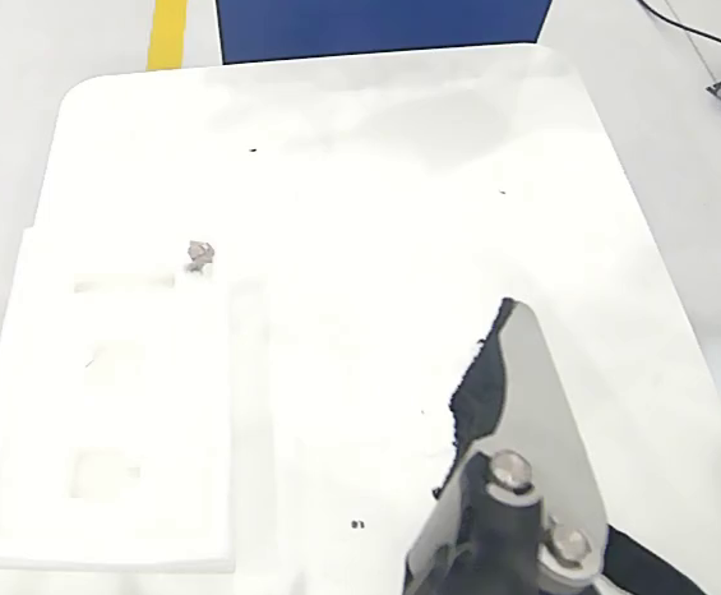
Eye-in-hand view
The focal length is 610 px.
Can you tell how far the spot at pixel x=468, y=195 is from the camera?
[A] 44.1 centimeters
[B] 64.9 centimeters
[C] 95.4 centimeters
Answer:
B
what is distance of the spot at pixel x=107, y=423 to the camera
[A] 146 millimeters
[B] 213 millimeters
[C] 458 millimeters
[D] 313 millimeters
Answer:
C
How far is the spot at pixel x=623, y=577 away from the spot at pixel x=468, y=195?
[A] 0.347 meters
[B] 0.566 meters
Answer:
A
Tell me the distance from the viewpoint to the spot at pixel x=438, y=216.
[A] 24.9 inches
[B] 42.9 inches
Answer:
A
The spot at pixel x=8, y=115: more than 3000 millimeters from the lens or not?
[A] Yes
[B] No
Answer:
B
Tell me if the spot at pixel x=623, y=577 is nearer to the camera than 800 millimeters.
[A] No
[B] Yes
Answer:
B
